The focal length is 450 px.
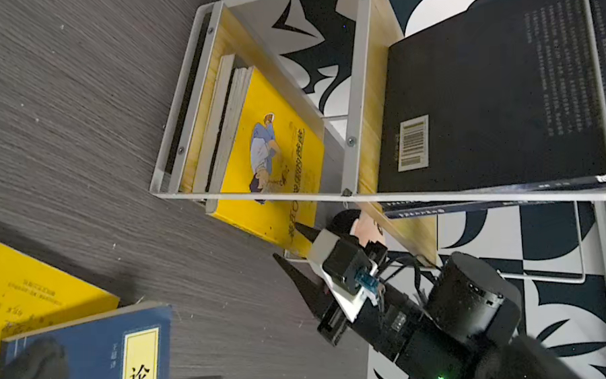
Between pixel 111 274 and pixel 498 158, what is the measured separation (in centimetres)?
31.7

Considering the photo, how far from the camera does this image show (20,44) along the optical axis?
1.000ft

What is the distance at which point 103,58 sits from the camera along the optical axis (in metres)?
0.371

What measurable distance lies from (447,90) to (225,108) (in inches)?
8.25

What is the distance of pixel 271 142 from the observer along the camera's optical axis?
49.9 centimetres

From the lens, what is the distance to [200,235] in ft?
1.643

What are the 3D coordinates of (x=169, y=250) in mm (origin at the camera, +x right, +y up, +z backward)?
(-133, -53, -455)

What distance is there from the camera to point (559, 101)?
295mm

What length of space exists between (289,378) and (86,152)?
1.457ft

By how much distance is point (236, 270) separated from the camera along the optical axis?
561mm

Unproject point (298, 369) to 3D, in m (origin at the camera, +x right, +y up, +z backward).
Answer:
(-0.009, -0.233, -0.701)

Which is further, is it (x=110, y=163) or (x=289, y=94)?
(x=289, y=94)

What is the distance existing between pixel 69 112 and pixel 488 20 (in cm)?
33.9

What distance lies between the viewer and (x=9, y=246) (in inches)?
12.25

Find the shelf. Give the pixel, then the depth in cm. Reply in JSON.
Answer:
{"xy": [365, 56], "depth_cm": 35.9}

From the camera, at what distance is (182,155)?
0.419 meters

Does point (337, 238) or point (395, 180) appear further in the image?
point (337, 238)

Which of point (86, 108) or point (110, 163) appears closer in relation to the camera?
point (86, 108)

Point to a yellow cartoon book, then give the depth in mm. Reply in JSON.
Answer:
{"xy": [271, 153], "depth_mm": 501}
